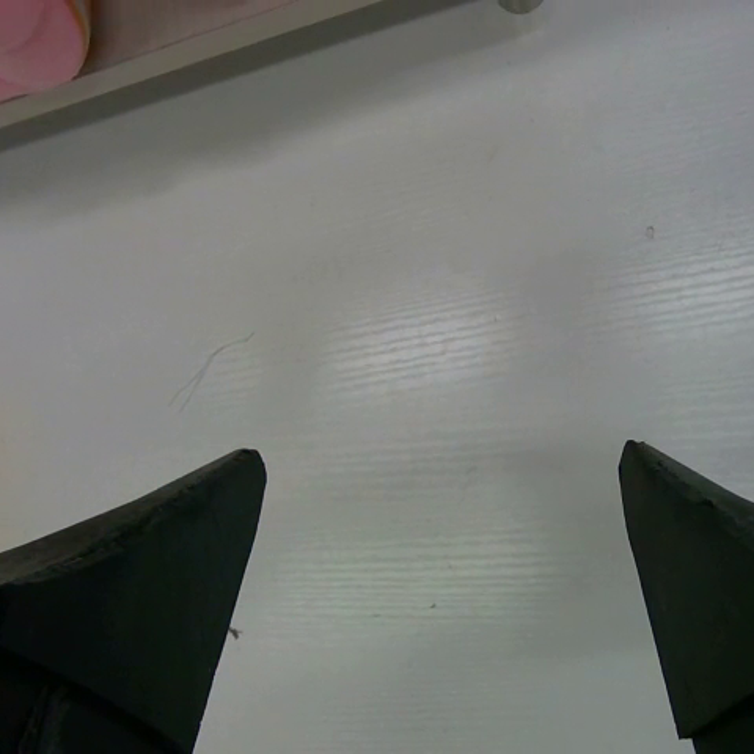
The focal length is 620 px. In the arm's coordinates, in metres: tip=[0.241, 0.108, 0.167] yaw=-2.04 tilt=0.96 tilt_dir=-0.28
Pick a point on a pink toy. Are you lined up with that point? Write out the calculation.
Pink toy: at (16, 46)
Going straight down, the gripper lands at: (534, 440)
Gap right in the picture ≈ -0.167 m
Gap up in the picture ≈ 0.146 m
Picture right, in the arm's axes = (cos(yaw), sin(yaw)) = (cos(-2.04), sin(-2.04)) = (-0.452, -0.892)
Picture up, in the arm's axes = (-sin(yaw), cos(yaw)) = (0.892, -0.452)
Move = gap right × picture right + gap up × picture up = -0.167 × (-0.452, -0.892) + 0.146 × (0.892, -0.452) = (0.206, 0.083) m
New position = tip + move = (0.241, 0.108) + (0.206, 0.083) = (0.447, 0.191) m
Length of the move = √(0.206² + 0.083²) = 0.222 m
Lined up (within 0.02 m)? 0.222 ≥ 0.02, so no
